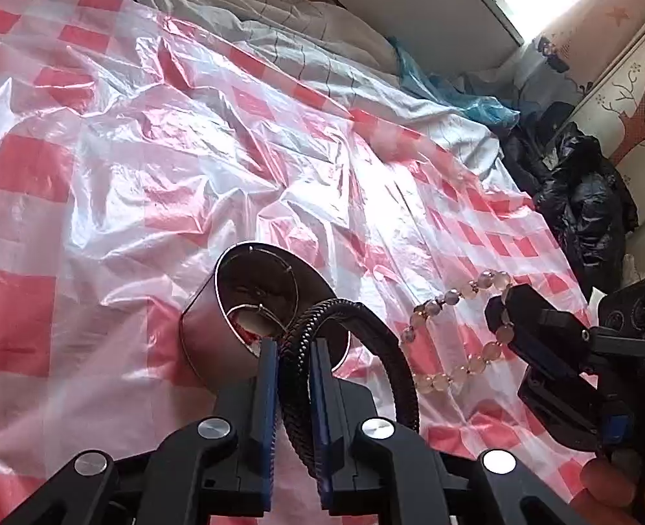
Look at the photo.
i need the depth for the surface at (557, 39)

105.1 cm

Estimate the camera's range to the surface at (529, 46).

114.2 cm

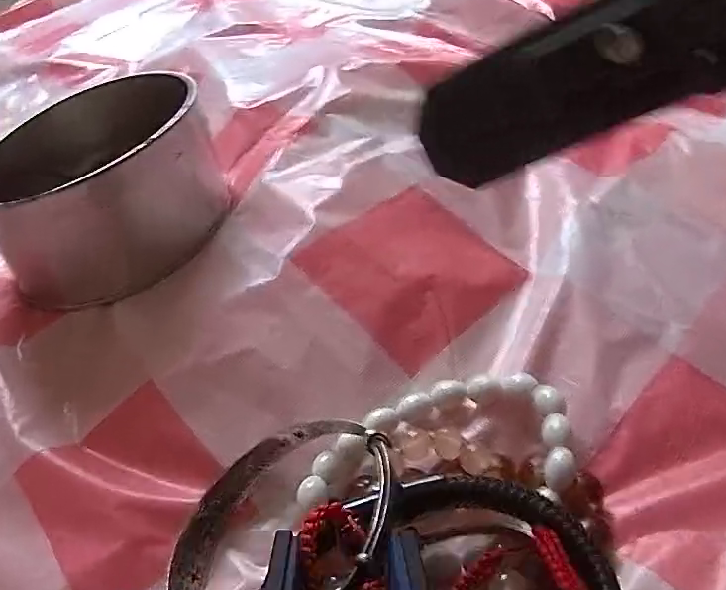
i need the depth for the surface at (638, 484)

13.9 cm

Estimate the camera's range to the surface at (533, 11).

32.3 cm

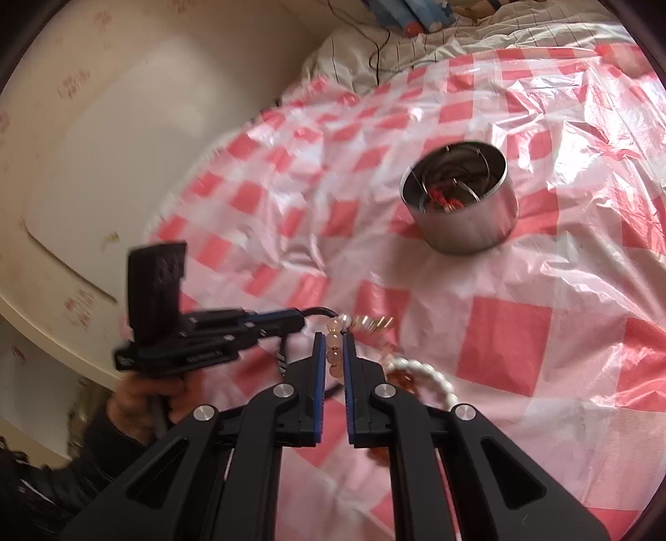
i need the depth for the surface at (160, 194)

60.2 cm

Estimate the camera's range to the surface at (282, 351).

25.0 cm

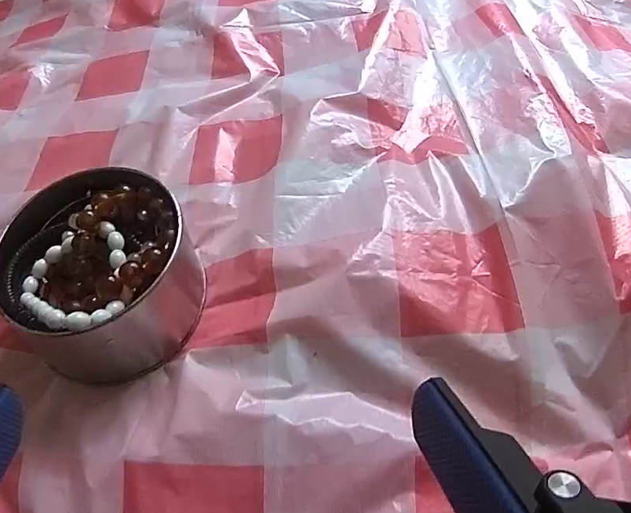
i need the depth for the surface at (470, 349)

19.5 cm

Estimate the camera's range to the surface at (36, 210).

21.9 cm

